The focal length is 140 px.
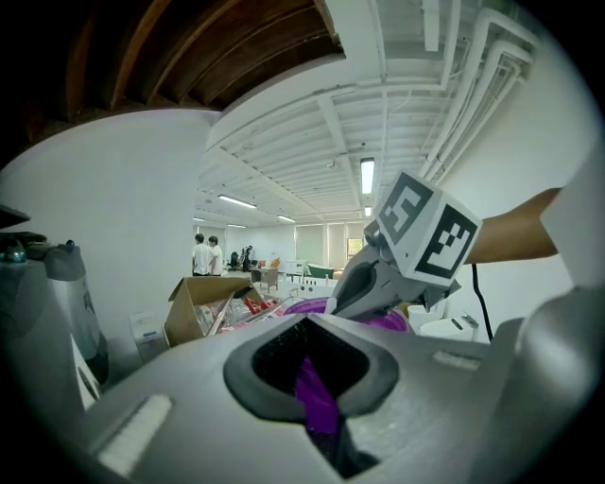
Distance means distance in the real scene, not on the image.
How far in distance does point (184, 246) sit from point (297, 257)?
4.065 metres

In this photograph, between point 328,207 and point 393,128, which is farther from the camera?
point 328,207

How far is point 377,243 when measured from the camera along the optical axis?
0.138 meters

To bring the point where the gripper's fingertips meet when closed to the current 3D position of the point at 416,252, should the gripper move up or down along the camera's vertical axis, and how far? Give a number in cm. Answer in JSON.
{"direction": "up", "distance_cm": 4.8}

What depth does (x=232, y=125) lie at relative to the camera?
112.4 cm

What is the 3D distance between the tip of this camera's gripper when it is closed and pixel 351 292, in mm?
91

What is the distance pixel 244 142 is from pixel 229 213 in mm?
3057

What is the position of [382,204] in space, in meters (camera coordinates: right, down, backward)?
(0.082, -0.041, -0.134)

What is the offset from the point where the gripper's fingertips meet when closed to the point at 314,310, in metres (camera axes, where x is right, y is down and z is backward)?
(0.011, 0.061, -0.123)

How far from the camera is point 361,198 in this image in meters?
3.758

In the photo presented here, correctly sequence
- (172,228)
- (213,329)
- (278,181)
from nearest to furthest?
(213,329) < (172,228) < (278,181)

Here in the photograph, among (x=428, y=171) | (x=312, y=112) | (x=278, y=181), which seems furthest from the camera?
(x=278, y=181)

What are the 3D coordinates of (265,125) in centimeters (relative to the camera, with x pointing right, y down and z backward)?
(-46.7, -146.0, -141.8)

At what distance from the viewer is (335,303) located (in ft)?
0.581

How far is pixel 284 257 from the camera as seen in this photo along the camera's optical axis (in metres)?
4.906

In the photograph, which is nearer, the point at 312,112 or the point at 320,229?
the point at 312,112

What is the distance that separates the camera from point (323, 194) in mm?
3711

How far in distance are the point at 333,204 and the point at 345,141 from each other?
9.761 ft

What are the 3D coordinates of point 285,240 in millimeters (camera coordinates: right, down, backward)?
(-633, -130, -4870)

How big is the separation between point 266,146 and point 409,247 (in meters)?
2.352

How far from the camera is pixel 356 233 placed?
15.538 ft

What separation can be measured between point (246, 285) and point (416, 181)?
114.0 centimetres

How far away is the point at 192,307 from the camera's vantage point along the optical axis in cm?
49.5

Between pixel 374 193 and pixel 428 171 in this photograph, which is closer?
pixel 428 171

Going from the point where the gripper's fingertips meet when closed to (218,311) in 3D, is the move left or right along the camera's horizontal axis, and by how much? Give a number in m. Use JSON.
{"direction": "left", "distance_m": 0.493}

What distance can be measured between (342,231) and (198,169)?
442.2 cm

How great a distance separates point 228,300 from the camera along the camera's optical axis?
2.601 ft
